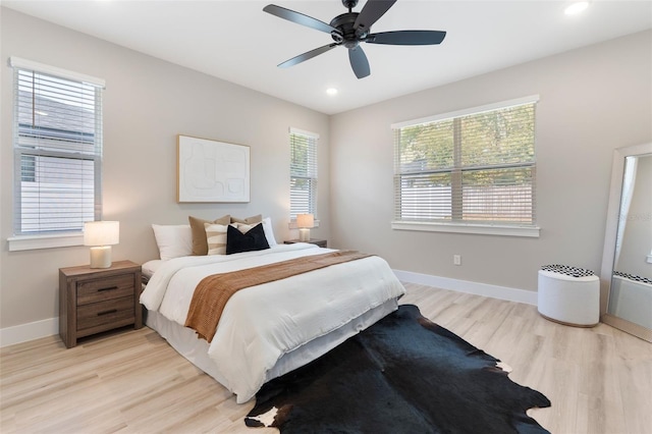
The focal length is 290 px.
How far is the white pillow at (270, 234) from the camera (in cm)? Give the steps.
Endpoints: (265, 217), (272, 247)
Physical size ≈ 39.4 cm
Size in the image = √((272 − 265)² + (247 − 217)²) = 31 px
Depth = focal length × physical size ÷ size in the image = 290 × 39.4 ÷ 31 = 368.6 cm
